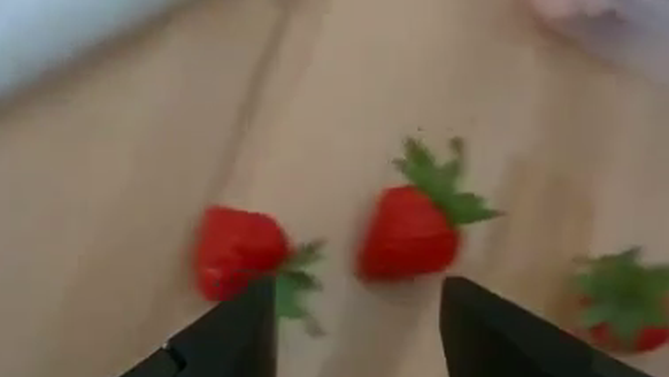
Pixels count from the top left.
Comparing how far the point at [453, 209] and the point at [569, 135] are from the camera, the farther is the point at [569, 135].
The estimated distance from the point at [4, 135] to the point at [569, 135] is 23 cm.
Between the point at [453, 209] and the point at [278, 133], the distance is 7 cm.
The estimated depth of the point at [346, 261] from the camera is 20 cm.
Seen from the camera, the point at [4, 135] lies at a depth of 22 cm.
